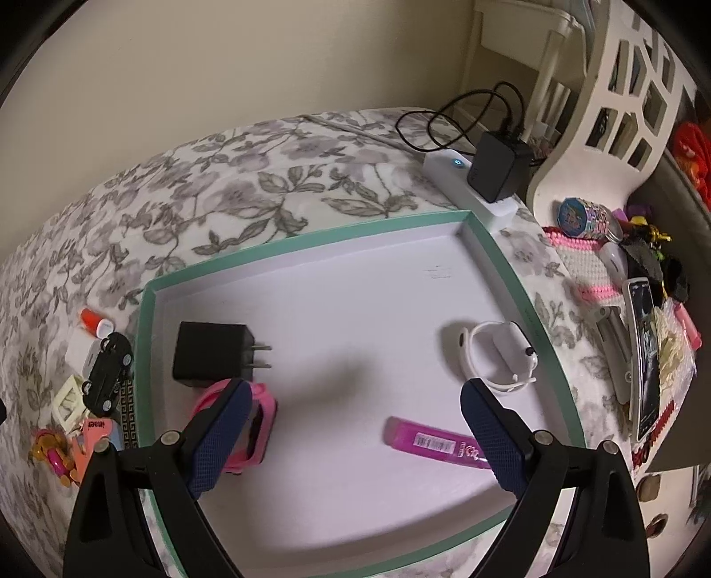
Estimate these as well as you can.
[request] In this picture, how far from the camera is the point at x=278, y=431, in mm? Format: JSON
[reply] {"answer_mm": 159}
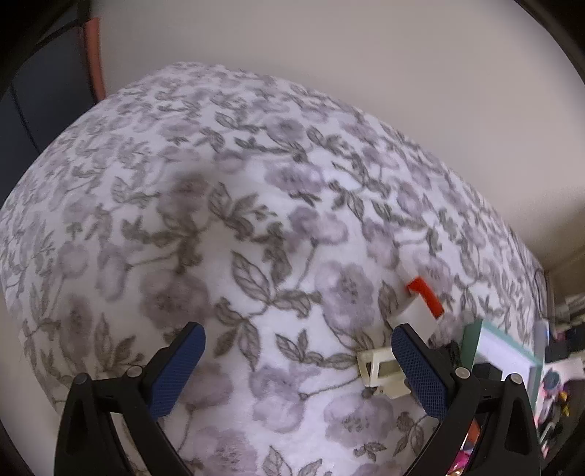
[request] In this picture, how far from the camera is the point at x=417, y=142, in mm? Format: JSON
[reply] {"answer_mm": 377}
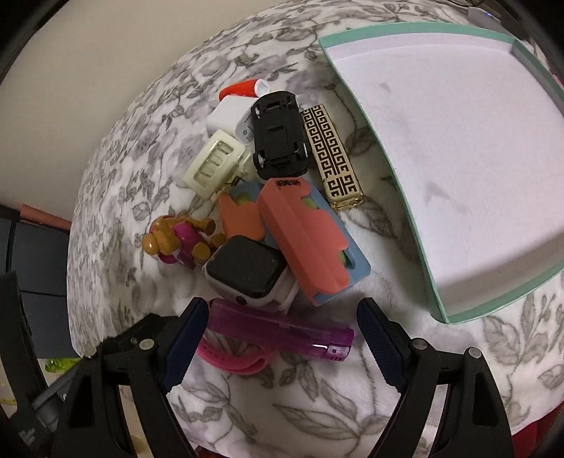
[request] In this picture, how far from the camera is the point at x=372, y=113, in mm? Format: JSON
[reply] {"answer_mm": 126}
